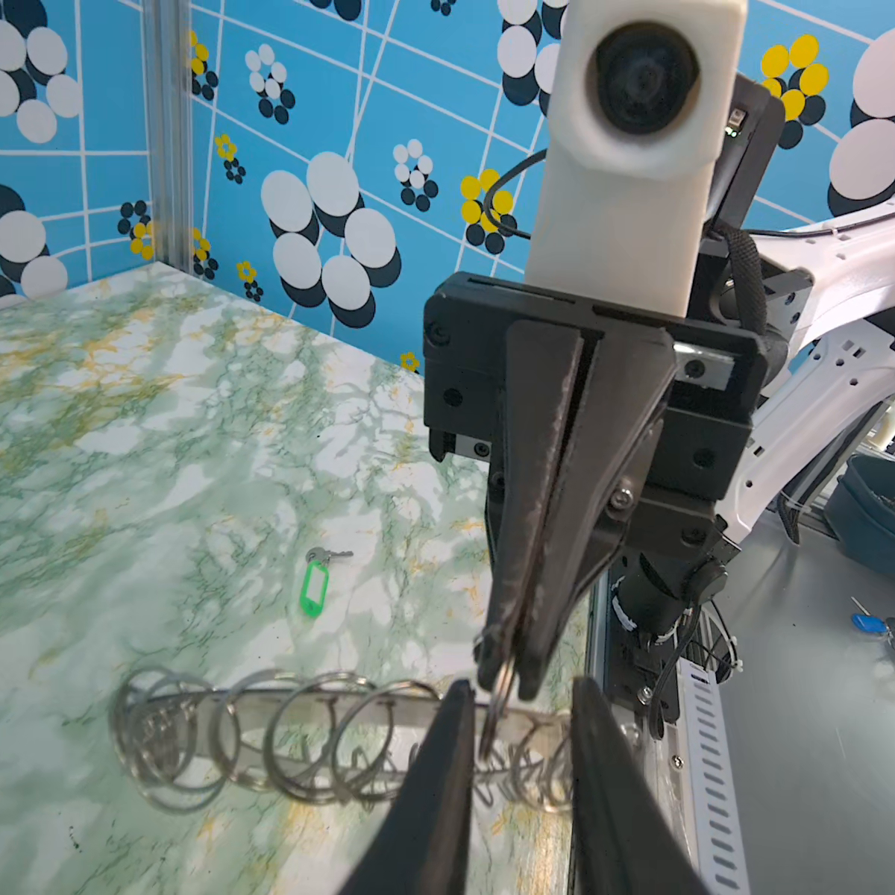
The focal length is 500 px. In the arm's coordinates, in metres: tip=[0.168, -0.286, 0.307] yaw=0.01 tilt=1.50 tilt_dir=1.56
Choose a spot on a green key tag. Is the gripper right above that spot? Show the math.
Green key tag: at (312, 607)
Spot straight below the gripper: (513, 703)
Offset right in the image ~ -0.081 m
Offset up in the image ~ 0.224 m
Image right, in the arm's axes = (cos(yaw), sin(yaw)) = (cos(0.01), sin(0.01)) = (1.000, 0.010)
Image up, in the arm's axes = (-sin(yaw), cos(yaw)) = (-0.010, 1.000)
Move = offset right * image right + offset up * image up = -0.081 * (1.000, 0.010) + 0.224 * (-0.010, 1.000) = (-0.083, 0.223) m
New position = tip + move = (0.168, -0.286) + (-0.083, 0.223) = (0.085, -0.063) m
Distance to move = sqrt((-0.083)**2 + 0.223**2) = 0.238 m
Lined up (within 0.02 m)? 0.238 >= 0.02, so no
